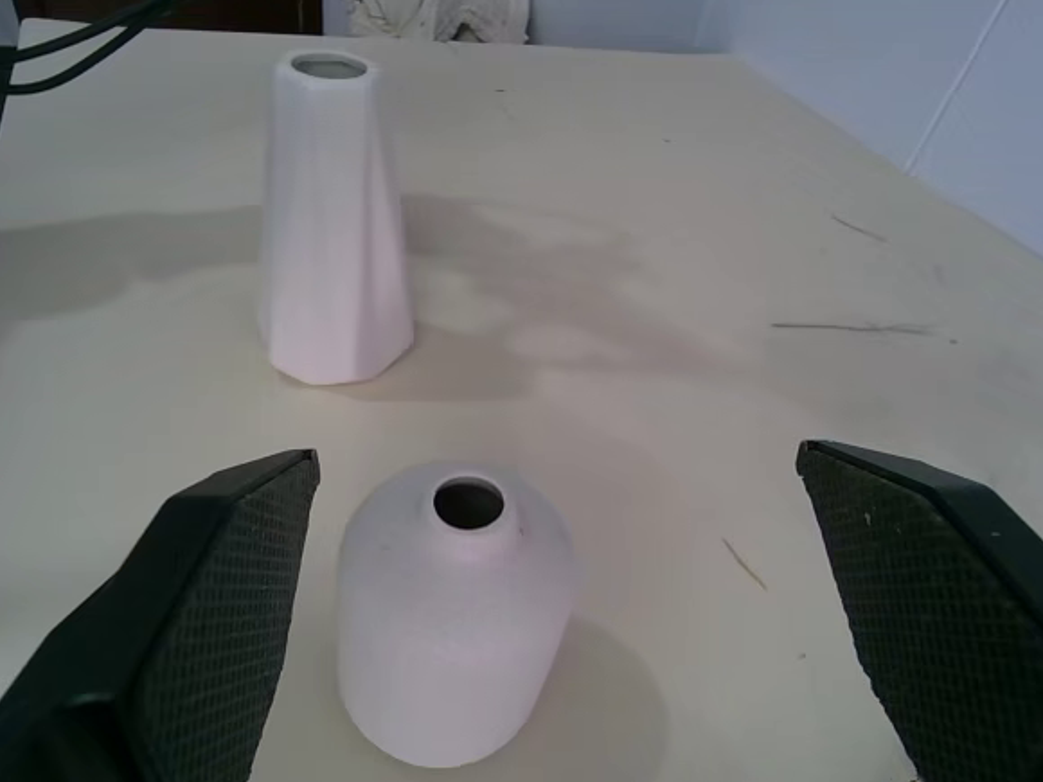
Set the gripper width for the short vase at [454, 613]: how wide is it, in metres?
0.063 metres
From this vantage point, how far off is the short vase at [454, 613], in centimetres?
18.0 centimetres
